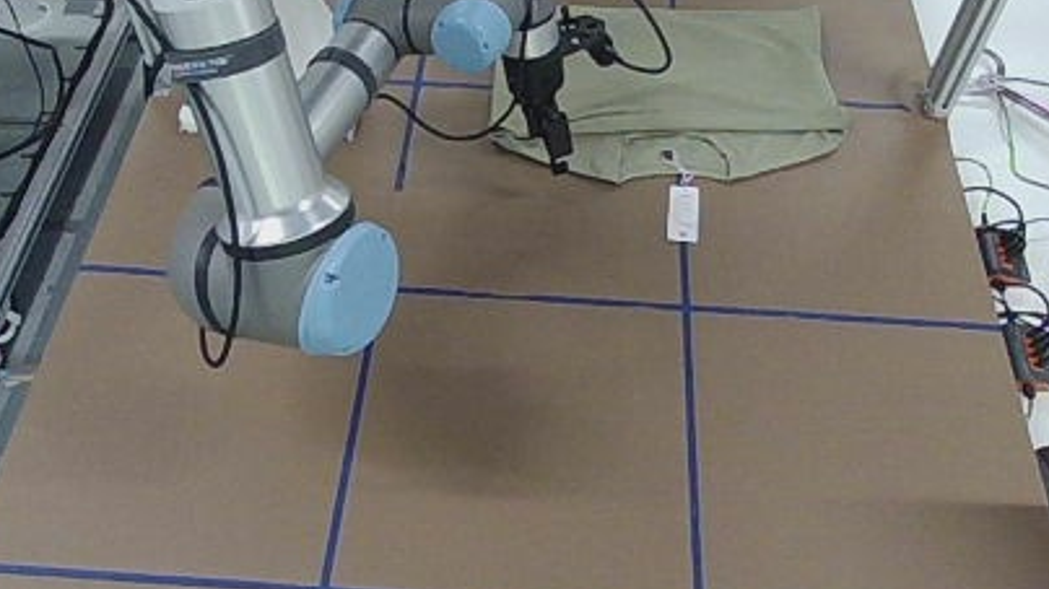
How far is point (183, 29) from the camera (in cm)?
68.9
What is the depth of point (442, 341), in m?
1.201
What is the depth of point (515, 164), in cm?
137.8
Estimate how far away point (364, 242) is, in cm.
79.6
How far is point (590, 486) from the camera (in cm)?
109.1
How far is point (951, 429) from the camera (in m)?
1.136
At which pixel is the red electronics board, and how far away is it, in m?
(1000, 247), 1.375 m
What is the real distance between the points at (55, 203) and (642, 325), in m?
1.752
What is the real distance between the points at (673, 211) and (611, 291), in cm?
16.3
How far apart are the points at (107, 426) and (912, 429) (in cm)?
95.0
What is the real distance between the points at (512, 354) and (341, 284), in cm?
44.0
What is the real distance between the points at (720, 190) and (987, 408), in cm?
44.9
